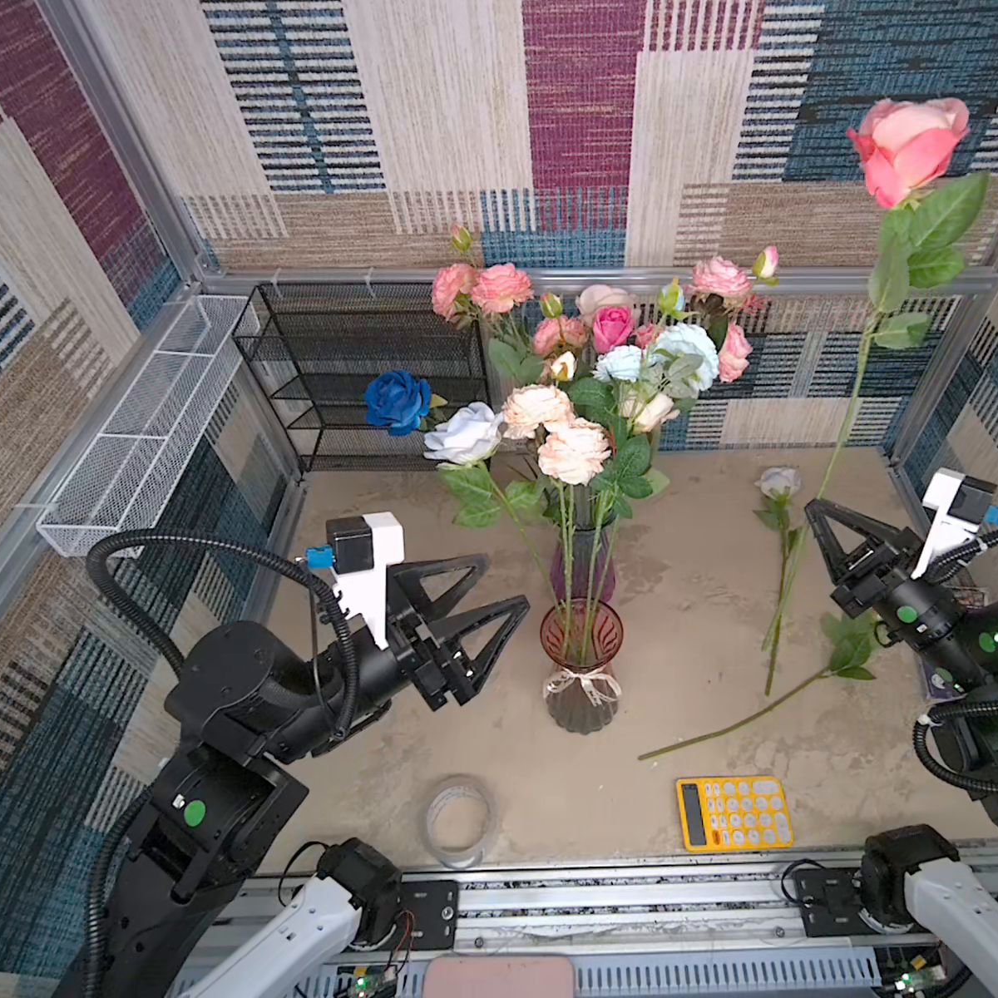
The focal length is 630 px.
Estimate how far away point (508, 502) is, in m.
0.70
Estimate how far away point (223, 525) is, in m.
1.02
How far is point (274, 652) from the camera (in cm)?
38.3
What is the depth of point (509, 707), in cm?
92.8
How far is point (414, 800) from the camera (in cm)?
82.9
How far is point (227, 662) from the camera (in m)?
0.38
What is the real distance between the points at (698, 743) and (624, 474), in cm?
42.8
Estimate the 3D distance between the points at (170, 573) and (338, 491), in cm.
34.8
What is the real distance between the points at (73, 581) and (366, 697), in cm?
49.6
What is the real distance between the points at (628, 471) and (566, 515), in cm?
8.5
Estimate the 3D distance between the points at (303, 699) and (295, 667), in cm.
3.4
